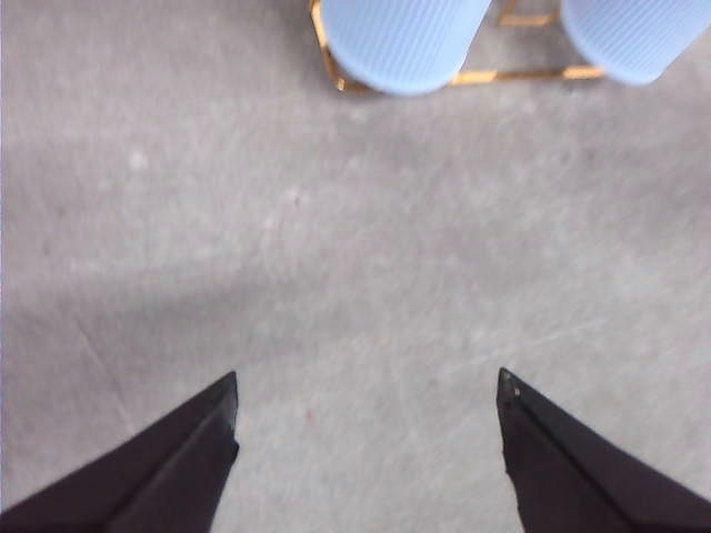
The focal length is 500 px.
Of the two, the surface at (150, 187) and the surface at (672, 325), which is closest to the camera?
the surface at (150, 187)
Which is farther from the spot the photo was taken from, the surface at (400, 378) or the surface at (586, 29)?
the surface at (586, 29)
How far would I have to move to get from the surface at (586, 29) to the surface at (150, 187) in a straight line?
26.9cm
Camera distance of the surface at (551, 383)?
29.7cm
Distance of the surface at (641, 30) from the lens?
28.9cm
